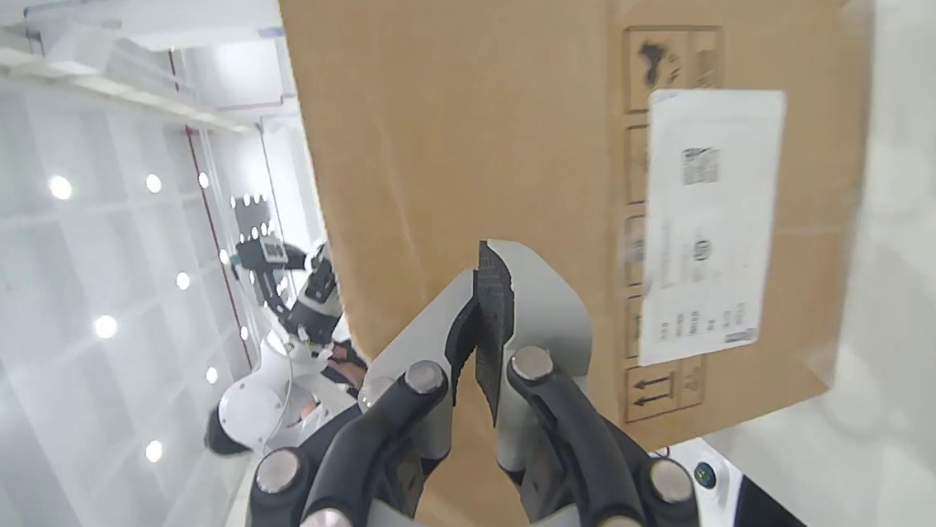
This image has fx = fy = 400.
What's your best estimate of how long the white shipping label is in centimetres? Approximately 13.0 cm
